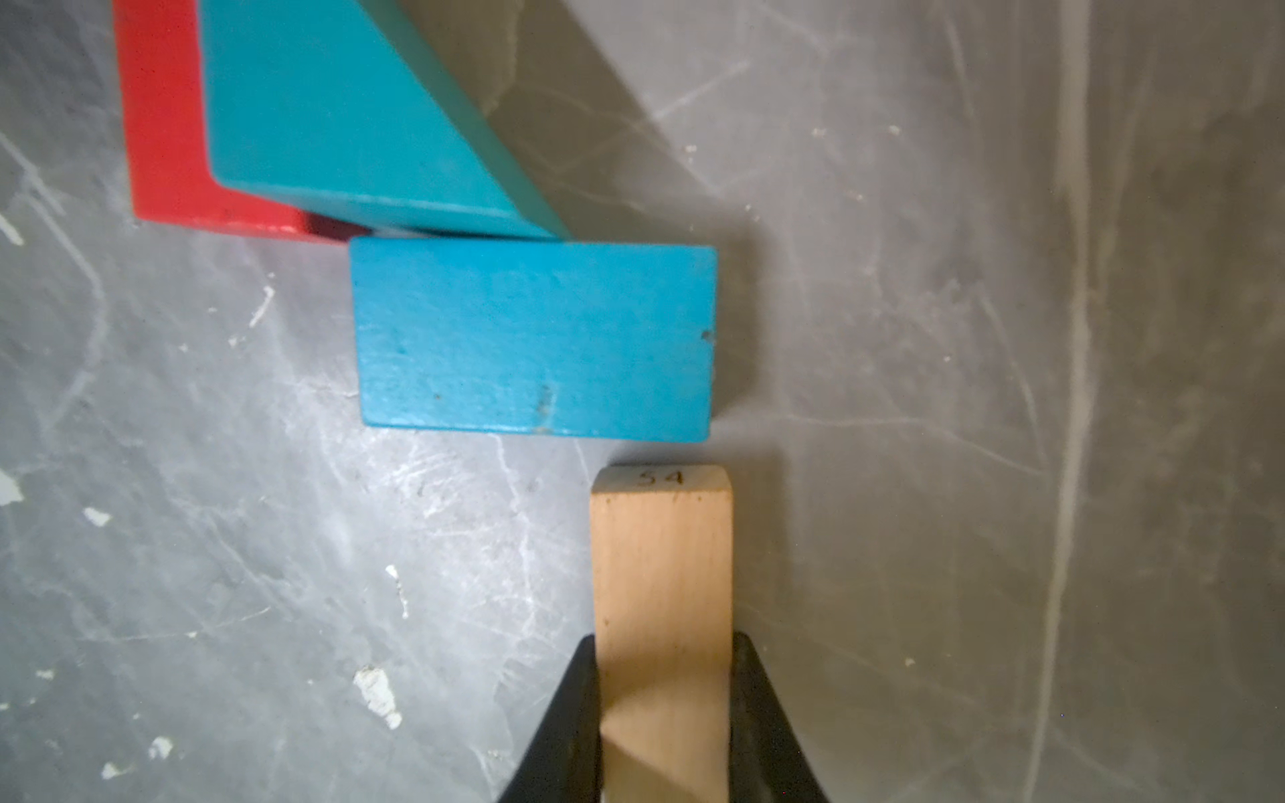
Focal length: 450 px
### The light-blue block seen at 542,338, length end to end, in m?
close to 0.058 m

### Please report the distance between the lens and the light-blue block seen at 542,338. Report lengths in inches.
Roughly 2.8 in.

